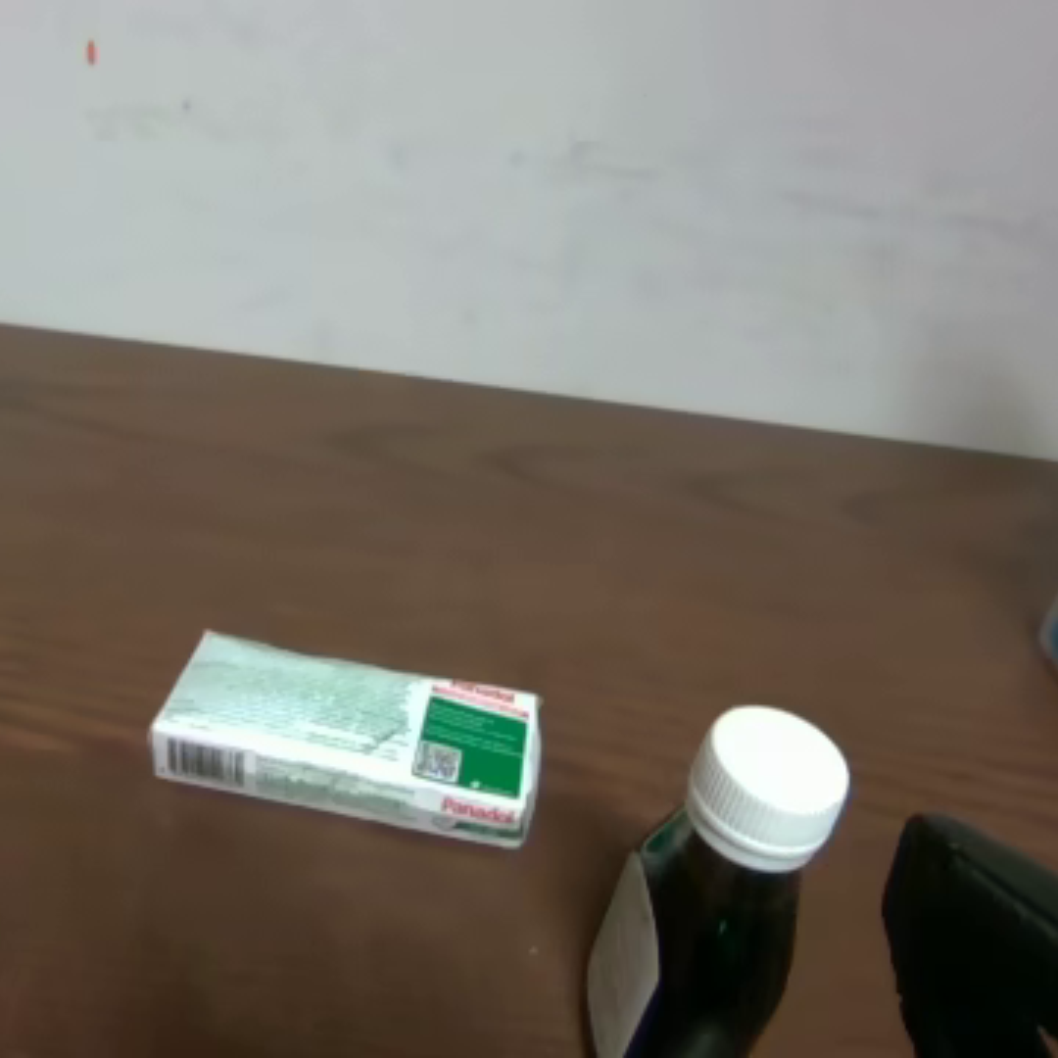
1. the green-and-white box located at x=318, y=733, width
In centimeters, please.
About 4.9 cm.
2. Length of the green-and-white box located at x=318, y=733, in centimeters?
About 12.1 cm.
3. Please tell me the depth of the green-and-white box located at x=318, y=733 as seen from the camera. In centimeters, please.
About 30.4 cm.
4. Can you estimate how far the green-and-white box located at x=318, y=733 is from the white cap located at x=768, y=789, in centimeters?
About 15.1 cm.
